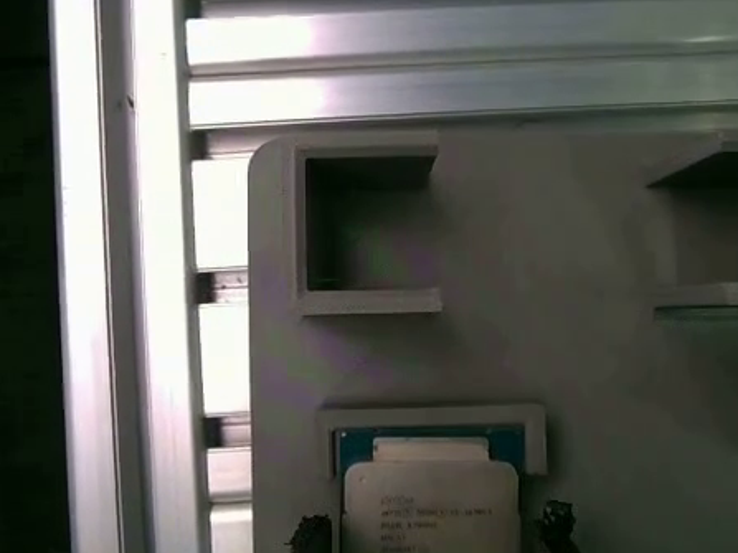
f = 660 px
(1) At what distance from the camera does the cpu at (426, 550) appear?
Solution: 6.1 inches
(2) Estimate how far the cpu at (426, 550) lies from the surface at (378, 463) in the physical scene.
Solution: 0.9 inches
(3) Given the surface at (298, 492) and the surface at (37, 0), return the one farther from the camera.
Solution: the surface at (37, 0)
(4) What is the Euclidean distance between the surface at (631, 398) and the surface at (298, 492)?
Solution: 3.6 inches
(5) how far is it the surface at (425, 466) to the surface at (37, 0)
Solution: 43.7 inches
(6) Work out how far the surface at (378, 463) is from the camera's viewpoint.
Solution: 6.2 inches
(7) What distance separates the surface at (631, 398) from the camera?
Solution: 6.8 inches
